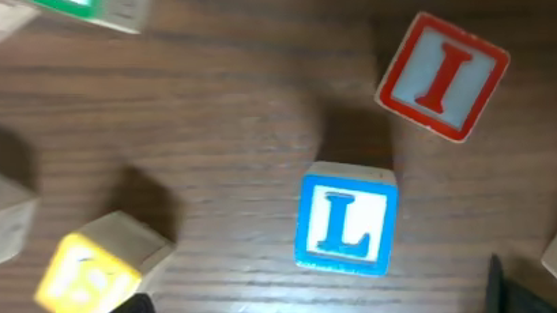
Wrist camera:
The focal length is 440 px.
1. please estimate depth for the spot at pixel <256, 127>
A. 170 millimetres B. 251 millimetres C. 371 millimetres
A
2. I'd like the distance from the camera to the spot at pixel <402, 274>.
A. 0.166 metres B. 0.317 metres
A
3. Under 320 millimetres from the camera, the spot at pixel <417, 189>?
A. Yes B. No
A
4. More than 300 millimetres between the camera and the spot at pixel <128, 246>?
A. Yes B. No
B
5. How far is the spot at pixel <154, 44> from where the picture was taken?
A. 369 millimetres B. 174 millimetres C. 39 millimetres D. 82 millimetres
B
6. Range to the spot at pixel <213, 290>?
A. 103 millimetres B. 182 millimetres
B
